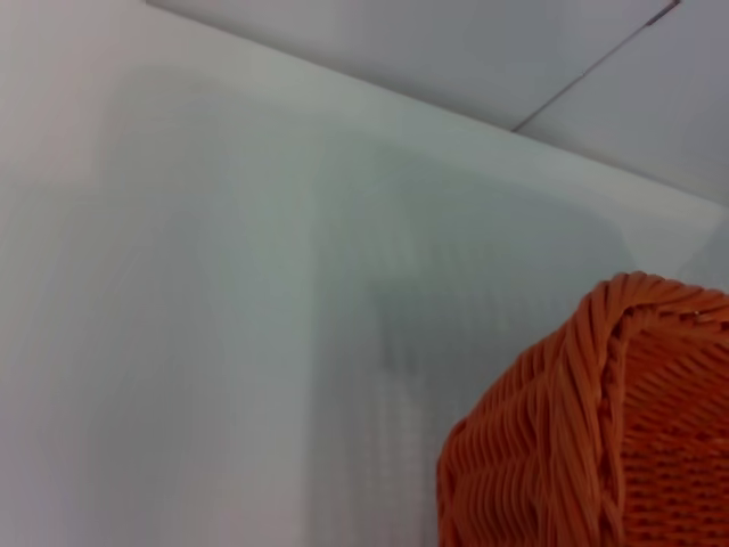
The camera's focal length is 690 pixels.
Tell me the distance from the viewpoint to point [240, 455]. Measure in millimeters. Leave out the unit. 285
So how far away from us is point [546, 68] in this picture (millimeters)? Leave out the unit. 399
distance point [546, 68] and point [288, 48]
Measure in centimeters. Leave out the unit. 14.7
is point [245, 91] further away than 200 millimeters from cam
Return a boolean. true
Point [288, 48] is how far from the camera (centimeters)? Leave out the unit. 37.7
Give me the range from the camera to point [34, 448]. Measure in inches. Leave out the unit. 9.8
